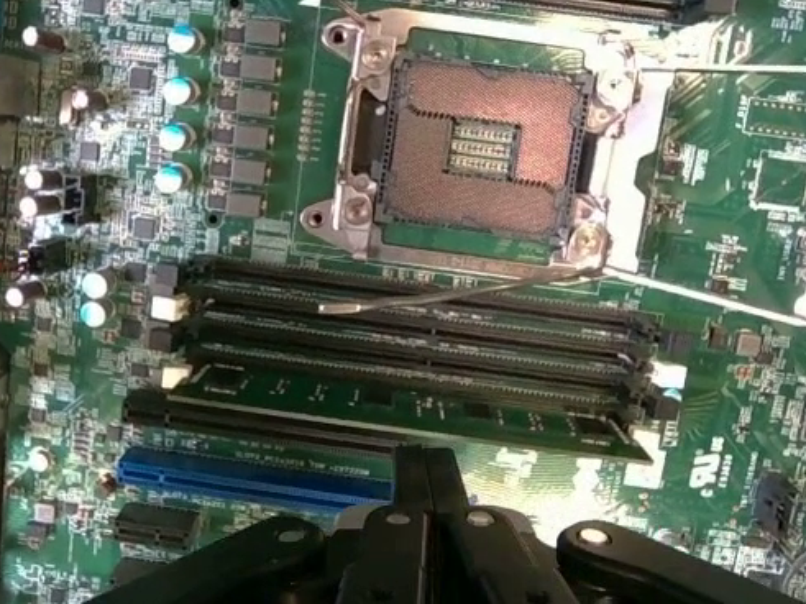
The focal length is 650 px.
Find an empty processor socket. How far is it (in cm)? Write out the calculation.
Position in the image: (475, 141)
Opposite edges: (388, 137), (577, 158)
Size in the image = √((577 − 388)² + (158 − 137)²) = 190 px
True size ≈ 5.8 cm
Depth = focal length × true size ÷ size in the image = 650 × 5.8 ÷ 190 = 19.8 cm
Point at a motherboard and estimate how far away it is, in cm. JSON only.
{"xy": [764, 145], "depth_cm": 19.5}
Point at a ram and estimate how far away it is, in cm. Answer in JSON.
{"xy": [403, 411], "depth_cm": 18.9}
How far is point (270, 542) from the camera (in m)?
0.10
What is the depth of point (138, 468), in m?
0.21
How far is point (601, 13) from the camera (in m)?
0.19
